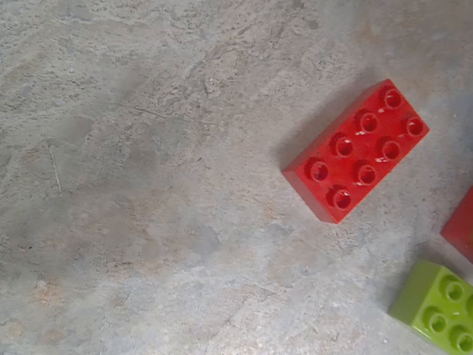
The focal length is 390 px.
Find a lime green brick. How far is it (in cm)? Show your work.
Location: (446, 311)
Edge pixels: (424, 337), (462, 279)
Size in the image = sqrt((462 - 424)^2 + (337 - 279)^2) = 69 px
True size: about 3.1 cm
Depth = focal length * true size / size in the image = 390 * 3.1 / 69 = 17.5 cm
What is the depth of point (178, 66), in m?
0.19
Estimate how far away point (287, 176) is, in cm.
19.2
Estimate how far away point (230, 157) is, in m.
0.19
